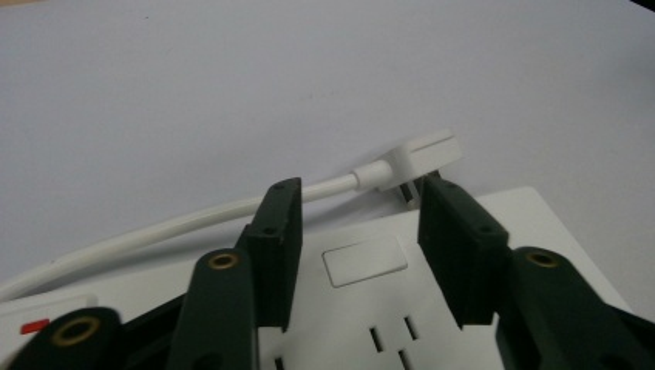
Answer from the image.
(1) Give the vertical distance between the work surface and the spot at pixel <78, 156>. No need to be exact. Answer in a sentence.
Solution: Measured up from the work surface, the spot at pixel <78, 156> is at 0 millimeters.
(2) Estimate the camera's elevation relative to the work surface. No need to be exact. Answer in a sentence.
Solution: The lens's height over the work surface is 138 millimeters.
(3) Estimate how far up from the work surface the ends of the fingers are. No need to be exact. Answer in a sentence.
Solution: The tool tip's height over the work surface is 44 millimeters.
